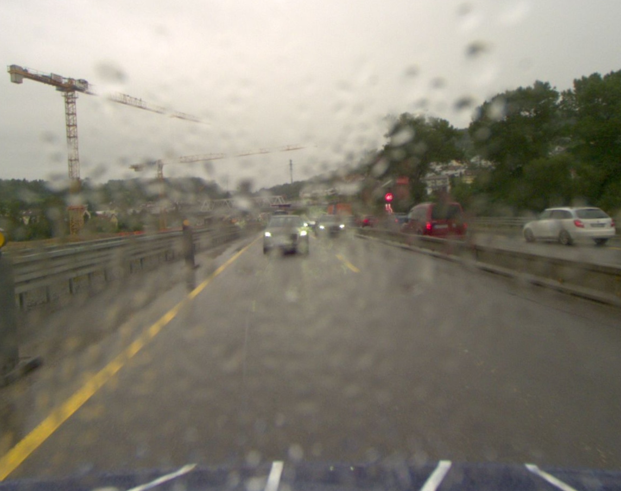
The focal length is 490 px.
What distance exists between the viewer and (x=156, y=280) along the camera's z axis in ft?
41.6

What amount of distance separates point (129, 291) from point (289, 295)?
12.8 feet

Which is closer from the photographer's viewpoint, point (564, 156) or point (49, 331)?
point (49, 331)

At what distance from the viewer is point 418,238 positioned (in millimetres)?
18012

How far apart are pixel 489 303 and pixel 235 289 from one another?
16.8ft

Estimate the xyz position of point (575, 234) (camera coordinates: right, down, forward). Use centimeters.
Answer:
(998, -45, 1957)

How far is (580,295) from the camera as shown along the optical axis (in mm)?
8429

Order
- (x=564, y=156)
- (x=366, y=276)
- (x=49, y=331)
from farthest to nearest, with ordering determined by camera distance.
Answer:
(x=564, y=156) > (x=366, y=276) > (x=49, y=331)

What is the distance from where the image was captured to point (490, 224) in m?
43.2

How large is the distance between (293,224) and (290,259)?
3141 mm

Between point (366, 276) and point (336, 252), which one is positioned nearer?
point (366, 276)

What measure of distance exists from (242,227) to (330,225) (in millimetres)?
10453

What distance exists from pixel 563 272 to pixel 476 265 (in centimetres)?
389

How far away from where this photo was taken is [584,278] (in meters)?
8.22

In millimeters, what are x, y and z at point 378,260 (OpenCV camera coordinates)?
(2108, 460, 16266)

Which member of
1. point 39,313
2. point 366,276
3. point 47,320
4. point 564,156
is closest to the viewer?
point 47,320

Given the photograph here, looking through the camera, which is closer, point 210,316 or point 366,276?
point 210,316

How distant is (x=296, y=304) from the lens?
9.00m

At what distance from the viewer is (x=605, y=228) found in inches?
728

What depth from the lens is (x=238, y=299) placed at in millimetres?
9618

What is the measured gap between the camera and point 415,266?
14050mm

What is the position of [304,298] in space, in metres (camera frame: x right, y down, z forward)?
(-0.17, 1.02, 9.80)

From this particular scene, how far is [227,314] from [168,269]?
8012 millimetres
